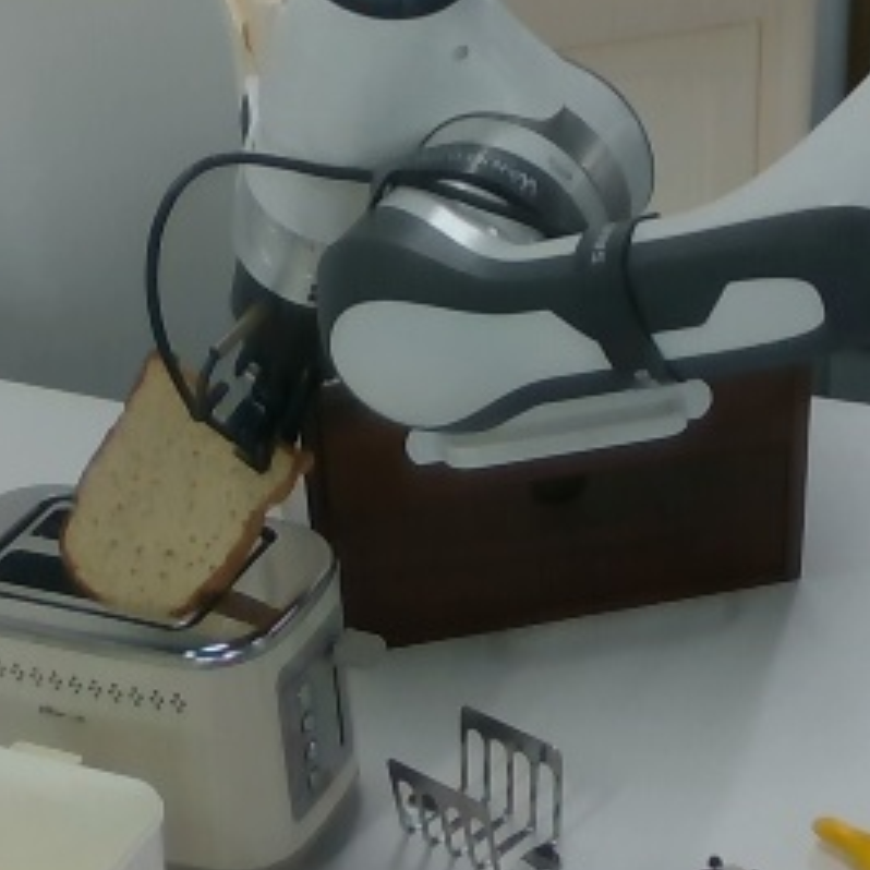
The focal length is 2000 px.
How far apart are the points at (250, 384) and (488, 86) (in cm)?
24.2
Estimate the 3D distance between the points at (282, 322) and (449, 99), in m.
0.173
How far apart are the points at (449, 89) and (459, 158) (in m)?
0.033
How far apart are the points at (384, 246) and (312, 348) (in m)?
0.199
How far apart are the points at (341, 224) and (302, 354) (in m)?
0.106
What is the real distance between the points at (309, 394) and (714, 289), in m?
0.391
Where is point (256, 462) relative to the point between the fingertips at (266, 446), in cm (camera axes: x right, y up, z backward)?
-0.5, -1.1, 2.1
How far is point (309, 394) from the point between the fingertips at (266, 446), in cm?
5.5
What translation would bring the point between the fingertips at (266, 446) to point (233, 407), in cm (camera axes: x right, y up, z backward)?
-1.2, 1.2, 11.1
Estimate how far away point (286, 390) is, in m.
1.042
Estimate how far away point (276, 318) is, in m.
0.976
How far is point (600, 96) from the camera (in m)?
0.850
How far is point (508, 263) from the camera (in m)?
0.774
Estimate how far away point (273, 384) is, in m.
1.022
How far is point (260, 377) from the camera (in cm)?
101.2
